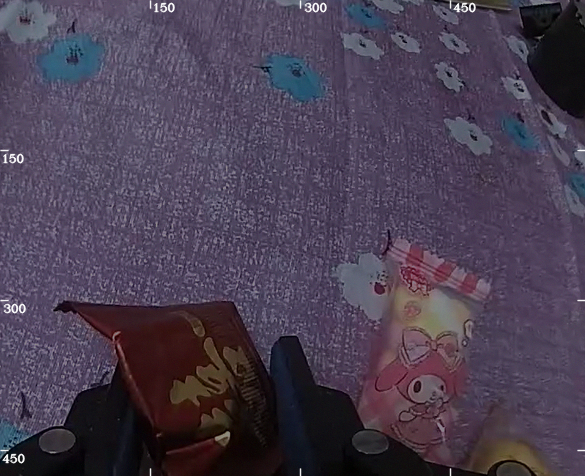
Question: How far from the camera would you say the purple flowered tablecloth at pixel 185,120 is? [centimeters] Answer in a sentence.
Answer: The range from the camera to the purple flowered tablecloth at pixel 185,120 is 15.9 cm.

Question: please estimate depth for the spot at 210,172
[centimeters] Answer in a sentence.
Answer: As far as I can tell, the spot at 210,172 is 15.4 cm from the camera.

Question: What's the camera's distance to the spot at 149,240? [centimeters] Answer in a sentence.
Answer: The spot at 149,240 sits 13.8 cm from the camera.

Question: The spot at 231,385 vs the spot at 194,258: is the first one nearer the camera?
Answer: Yes.

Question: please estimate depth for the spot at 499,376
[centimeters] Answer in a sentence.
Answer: The spot at 499,376 sits 16.1 cm from the camera.

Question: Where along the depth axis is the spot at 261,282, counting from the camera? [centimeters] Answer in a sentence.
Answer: The camera's distance to the spot at 261,282 comes out to 14.4 cm.

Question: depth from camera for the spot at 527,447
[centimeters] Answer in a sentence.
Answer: The camera depth at the spot at 527,447 is 14.6 cm.

